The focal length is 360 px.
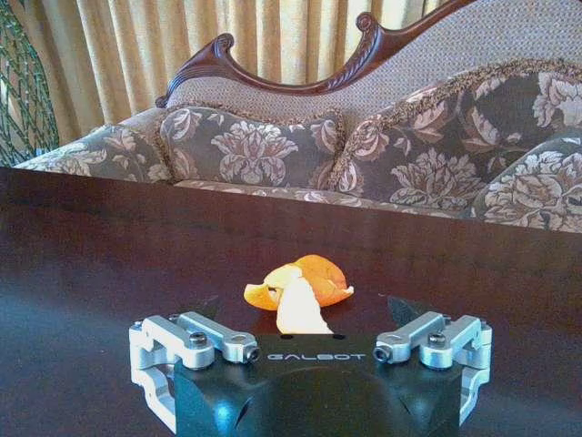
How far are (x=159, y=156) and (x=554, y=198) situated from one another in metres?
1.236

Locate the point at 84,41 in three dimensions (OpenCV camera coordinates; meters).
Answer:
(-1.205, -1.061, 2.099)

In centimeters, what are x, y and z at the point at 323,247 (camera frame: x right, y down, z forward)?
(3.1, 2.3, 30.3)

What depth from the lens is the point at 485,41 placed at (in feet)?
3.919

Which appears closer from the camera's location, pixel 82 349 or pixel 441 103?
pixel 82 349

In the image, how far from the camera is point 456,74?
1.120 m

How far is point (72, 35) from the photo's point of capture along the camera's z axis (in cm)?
209.8

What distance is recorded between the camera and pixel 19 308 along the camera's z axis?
0.240m

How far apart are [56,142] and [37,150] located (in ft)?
0.600

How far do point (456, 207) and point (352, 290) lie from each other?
3.456 ft

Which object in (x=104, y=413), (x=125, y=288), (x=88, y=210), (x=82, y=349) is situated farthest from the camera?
(x=88, y=210)

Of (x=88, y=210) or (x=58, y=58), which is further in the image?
(x=58, y=58)

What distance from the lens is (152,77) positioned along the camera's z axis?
215.9 cm

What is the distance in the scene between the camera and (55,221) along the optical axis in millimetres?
336

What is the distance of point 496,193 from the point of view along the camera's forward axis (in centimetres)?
87.2

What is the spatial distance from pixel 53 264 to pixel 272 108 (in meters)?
1.290

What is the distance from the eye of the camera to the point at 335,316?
236 mm

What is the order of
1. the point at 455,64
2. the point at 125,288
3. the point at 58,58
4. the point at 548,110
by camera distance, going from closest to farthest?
the point at 125,288
the point at 548,110
the point at 455,64
the point at 58,58

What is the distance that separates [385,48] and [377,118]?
334mm

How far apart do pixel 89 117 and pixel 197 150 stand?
1478 mm

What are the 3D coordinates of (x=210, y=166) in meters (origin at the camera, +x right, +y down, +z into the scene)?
(-0.289, -0.204, 1.347)

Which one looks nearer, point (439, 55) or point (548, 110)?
point (548, 110)

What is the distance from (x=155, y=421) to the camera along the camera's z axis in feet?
0.578
